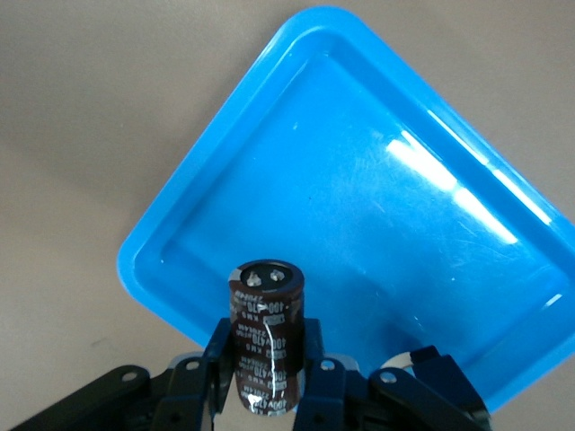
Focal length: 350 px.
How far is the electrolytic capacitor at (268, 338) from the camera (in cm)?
14.0
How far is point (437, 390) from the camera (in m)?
0.223
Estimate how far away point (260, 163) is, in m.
0.270
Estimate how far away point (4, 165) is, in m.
0.284
